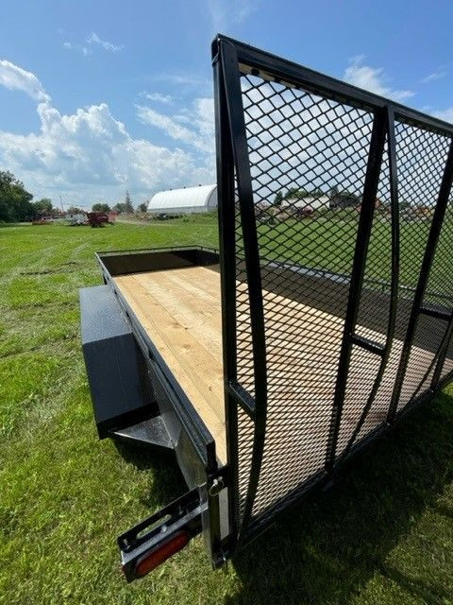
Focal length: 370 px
What would the vertical steel post at (227, 279) measure tip to tip, in m? Digits only.
1.43
What does the vertical steel post at (227, 279) measure across, in m? Digits only.
0.04
Depth reading at the trailer wooden deck at (202, 362), in m? Digits only.
2.29
